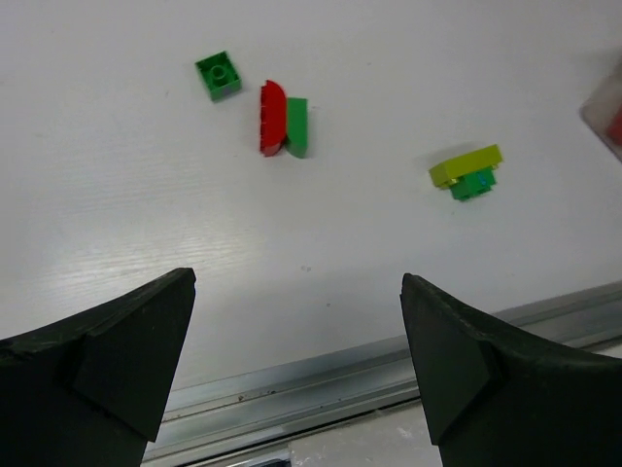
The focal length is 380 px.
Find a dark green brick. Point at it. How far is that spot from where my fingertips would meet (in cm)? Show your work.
Where the fingertips would meet: pixel (295, 279), depth ≈ 14.9 cm
Dark green brick: pixel (219, 75), depth ≈ 35.7 cm
Ahead = object depth - fingertip depth = 35.7 - 14.9 = 20.8 cm
Right of the fingertips ≈ -8.0 cm
Down from the fingertips ≈ -16.8 cm
Distance = √(ahead² + right² + down²) = √(20.8² + (-8.0)² + (-16.8)²) = 27.9 cm
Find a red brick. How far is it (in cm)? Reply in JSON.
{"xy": [271, 117], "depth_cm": 34.0}
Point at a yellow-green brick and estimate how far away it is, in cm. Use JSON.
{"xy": [466, 165], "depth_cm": 36.9}
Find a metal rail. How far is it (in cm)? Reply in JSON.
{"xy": [321, 384], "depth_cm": 36.1}
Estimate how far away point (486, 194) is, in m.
0.405
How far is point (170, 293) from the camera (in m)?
0.126
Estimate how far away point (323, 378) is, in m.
0.362
